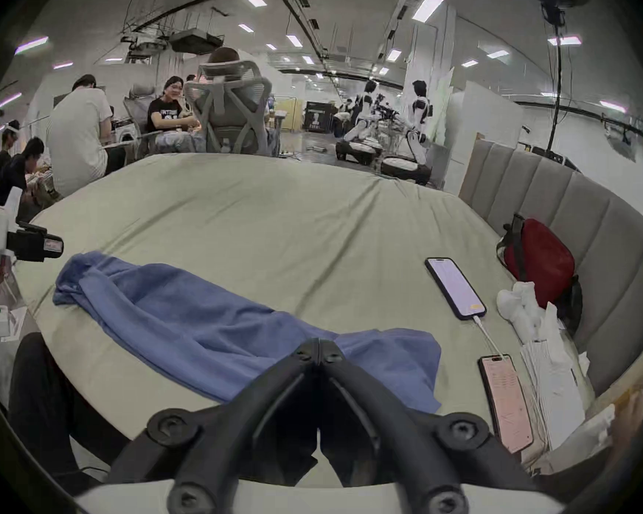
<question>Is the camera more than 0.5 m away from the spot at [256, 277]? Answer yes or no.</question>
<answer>No.</answer>
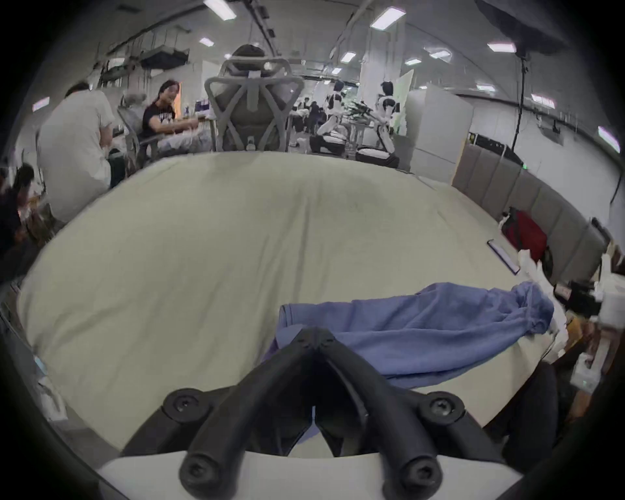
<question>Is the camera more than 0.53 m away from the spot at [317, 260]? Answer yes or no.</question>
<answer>No.</answer>
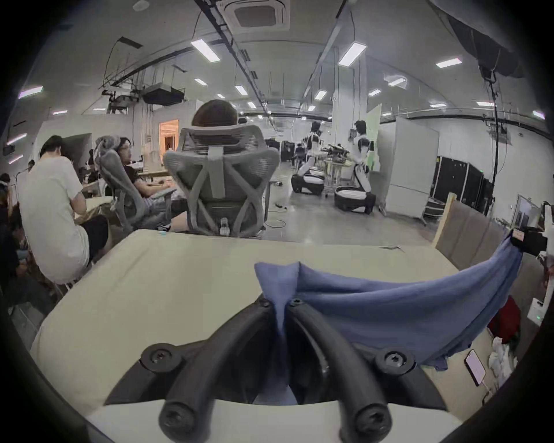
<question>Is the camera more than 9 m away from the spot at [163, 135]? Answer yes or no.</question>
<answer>No.</answer>
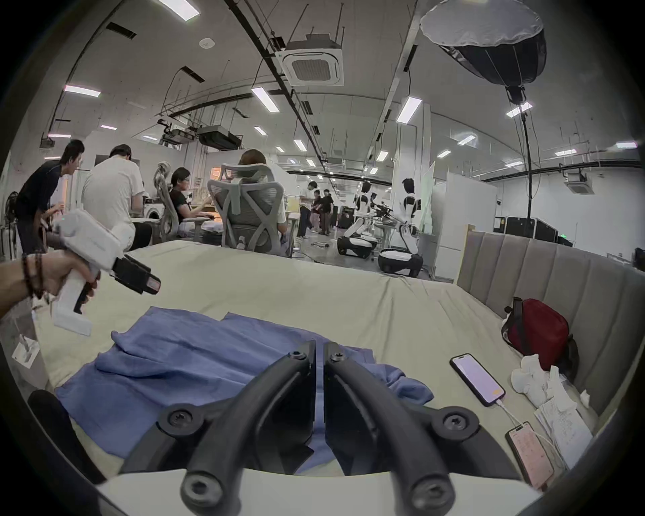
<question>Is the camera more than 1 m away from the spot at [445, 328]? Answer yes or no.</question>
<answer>No.</answer>
